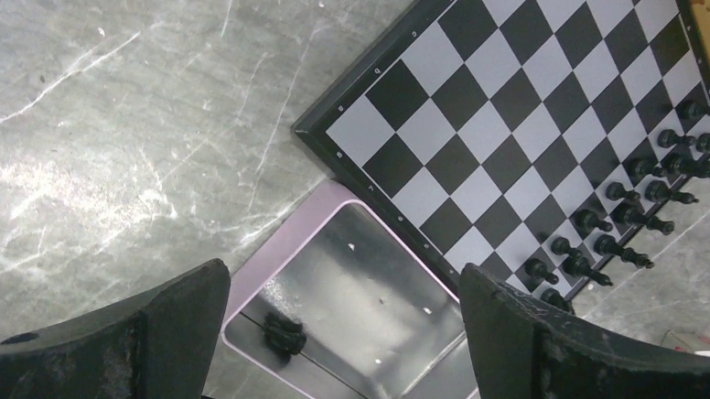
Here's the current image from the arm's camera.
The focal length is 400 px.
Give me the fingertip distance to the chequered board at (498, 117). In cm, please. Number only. 18.4
